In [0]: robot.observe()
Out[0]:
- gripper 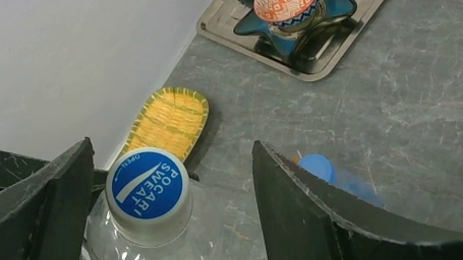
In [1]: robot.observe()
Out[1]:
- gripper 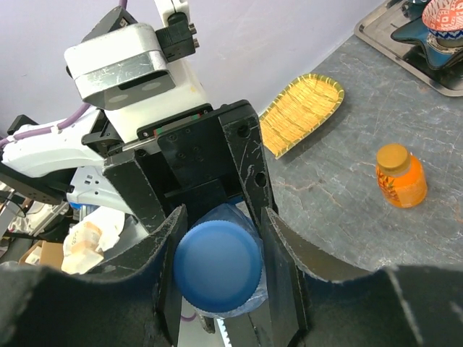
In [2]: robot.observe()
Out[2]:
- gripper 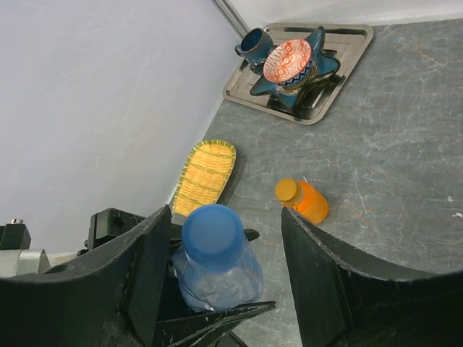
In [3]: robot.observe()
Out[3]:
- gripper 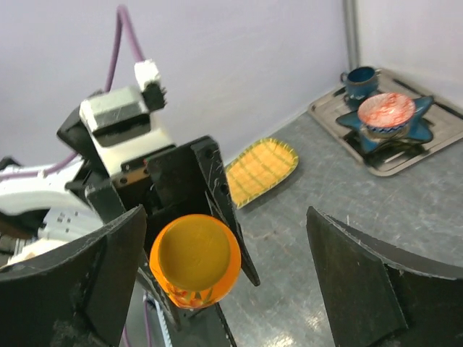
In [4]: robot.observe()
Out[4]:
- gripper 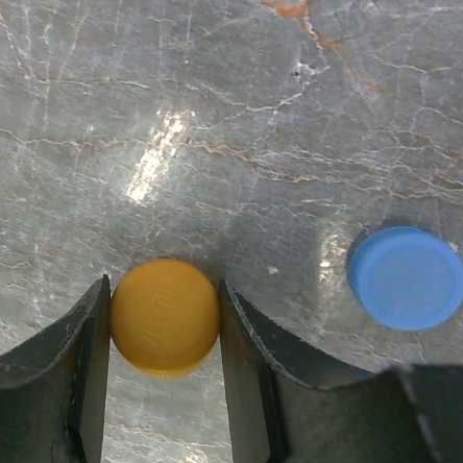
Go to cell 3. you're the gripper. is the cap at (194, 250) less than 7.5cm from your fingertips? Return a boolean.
True

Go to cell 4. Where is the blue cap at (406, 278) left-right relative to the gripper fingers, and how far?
7.5cm to the right

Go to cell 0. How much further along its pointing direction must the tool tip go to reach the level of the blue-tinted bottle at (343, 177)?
9.0cm

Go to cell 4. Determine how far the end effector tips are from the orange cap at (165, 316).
1.4cm

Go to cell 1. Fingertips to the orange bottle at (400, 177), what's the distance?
33.6cm

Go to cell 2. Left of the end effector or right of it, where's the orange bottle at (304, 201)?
Right

